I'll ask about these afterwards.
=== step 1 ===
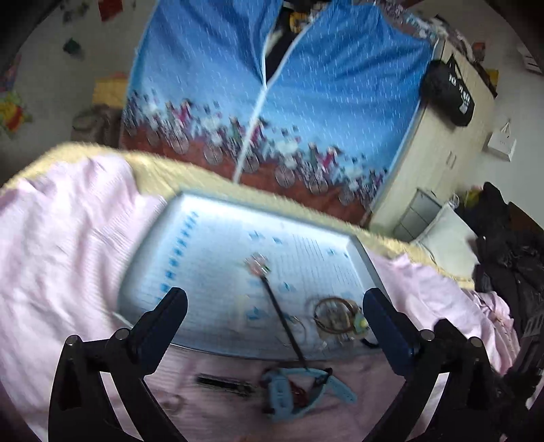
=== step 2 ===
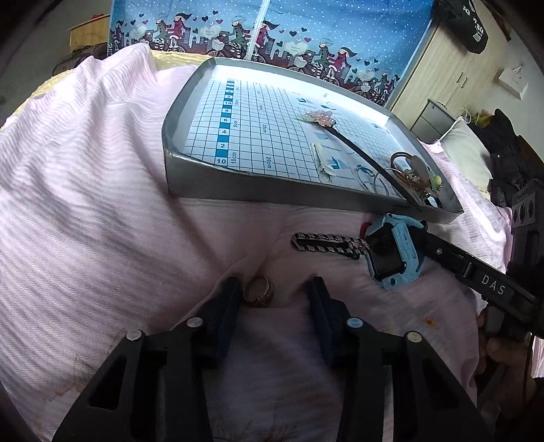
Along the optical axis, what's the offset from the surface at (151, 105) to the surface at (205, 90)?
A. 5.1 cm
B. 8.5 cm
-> A
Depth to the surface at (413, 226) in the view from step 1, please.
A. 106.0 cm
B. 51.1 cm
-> A
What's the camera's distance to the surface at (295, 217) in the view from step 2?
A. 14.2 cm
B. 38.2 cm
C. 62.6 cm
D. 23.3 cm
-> A
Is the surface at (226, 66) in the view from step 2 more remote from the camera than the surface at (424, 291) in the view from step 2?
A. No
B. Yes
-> B
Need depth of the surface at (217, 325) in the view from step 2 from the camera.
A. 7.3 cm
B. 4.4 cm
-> A
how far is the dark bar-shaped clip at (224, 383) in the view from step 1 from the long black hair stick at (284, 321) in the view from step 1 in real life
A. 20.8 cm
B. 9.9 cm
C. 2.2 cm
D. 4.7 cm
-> B
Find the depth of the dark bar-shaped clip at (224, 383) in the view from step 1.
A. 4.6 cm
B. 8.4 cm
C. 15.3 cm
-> C
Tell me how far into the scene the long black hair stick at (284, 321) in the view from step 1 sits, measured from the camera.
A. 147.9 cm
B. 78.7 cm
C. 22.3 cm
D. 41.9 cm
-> C
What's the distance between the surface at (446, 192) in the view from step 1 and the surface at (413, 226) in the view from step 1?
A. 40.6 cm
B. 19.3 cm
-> A
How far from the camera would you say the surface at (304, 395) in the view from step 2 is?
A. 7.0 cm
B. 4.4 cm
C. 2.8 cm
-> A
